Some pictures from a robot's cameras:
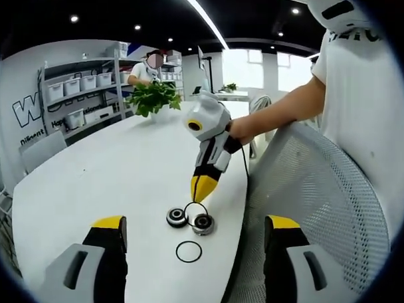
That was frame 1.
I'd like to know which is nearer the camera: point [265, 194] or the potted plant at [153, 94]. point [265, 194]
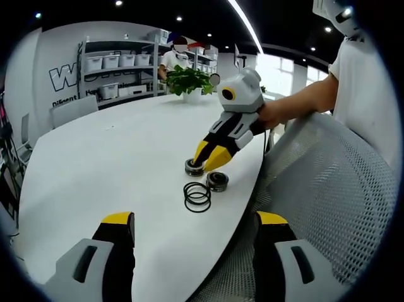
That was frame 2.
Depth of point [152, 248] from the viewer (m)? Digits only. 0.14
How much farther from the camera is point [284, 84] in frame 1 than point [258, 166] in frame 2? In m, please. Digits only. 3.80
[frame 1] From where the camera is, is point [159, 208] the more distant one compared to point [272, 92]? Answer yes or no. No
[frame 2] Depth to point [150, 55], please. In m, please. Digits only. 2.10
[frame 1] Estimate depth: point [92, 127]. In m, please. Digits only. 2.02
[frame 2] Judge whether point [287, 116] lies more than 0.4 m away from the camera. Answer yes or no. No
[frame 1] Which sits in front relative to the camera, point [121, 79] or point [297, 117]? point [297, 117]
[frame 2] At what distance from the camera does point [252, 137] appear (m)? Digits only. 0.21
